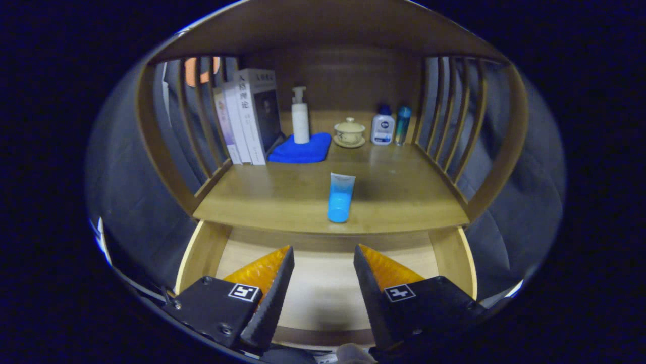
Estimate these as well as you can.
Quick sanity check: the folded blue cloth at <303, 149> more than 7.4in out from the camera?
yes
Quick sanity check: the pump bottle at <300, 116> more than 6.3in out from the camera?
yes
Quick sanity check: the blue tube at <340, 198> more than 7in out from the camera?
yes
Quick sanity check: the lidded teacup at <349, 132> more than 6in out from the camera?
yes
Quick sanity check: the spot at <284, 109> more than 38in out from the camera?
no
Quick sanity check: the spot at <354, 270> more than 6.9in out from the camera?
yes
